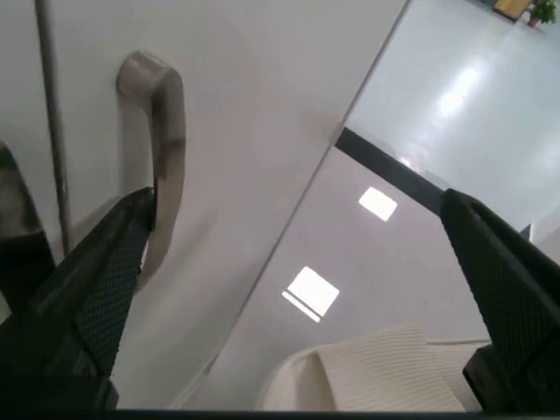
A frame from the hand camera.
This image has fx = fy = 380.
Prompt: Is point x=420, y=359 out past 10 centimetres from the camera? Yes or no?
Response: Yes.

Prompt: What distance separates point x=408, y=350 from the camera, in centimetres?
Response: Roughly 24 centimetres.

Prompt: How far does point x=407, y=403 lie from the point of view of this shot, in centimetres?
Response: Roughly 22 centimetres.

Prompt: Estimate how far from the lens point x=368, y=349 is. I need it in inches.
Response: Roughly 10 inches.

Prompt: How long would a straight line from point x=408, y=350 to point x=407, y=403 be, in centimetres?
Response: Roughly 3 centimetres.

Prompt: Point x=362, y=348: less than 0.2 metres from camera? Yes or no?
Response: No.

